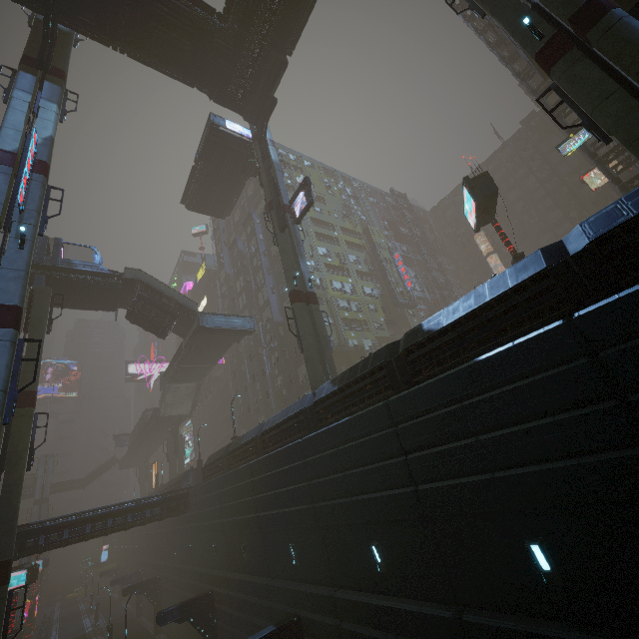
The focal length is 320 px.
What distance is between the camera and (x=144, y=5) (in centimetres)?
2197

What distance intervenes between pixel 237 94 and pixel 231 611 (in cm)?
3865

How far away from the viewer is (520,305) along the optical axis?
859 cm

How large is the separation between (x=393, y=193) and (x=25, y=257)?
65099 millimetres

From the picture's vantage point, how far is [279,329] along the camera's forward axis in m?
38.8

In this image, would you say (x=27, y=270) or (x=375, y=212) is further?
(x=375, y=212)

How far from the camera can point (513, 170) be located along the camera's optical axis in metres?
65.2

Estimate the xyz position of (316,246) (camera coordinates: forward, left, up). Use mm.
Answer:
(46438, 508, 10666)

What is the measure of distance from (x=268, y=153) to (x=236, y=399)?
3300cm

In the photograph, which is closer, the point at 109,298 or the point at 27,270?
the point at 27,270

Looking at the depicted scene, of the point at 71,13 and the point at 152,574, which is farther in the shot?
the point at 152,574

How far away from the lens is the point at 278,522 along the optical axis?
1642cm

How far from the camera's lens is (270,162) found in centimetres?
2789

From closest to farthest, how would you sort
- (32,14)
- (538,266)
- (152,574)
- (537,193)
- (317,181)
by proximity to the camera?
(538,266)
(32,14)
(152,574)
(317,181)
(537,193)

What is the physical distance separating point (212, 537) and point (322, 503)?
15.9 meters

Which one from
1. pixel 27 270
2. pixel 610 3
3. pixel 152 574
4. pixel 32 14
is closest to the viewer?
pixel 610 3

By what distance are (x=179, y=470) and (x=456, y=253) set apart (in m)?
70.1

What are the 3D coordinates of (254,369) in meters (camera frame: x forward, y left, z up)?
(42.53, 8.71, -6.71)

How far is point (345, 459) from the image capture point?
12.7 meters

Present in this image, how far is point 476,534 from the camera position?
867 cm

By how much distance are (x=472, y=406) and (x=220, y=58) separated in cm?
3119

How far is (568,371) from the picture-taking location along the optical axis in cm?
713

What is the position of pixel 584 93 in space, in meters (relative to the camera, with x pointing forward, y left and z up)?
(10.88, -9.02, 7.70)
